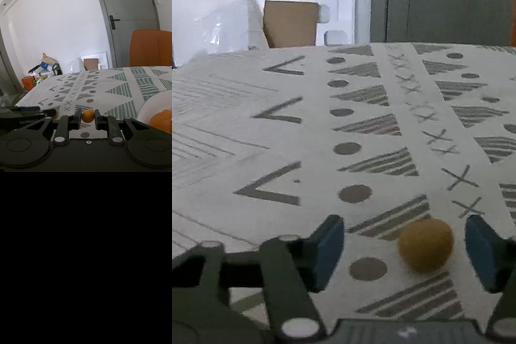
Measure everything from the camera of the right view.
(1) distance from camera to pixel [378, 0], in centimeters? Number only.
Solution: 142.5
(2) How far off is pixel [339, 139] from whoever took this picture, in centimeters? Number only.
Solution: 25.1
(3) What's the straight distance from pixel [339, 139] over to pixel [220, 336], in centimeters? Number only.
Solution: 19.9
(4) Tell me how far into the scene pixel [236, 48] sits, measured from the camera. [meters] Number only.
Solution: 1.340
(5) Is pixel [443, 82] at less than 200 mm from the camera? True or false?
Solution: false
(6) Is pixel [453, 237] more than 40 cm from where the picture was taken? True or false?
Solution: false
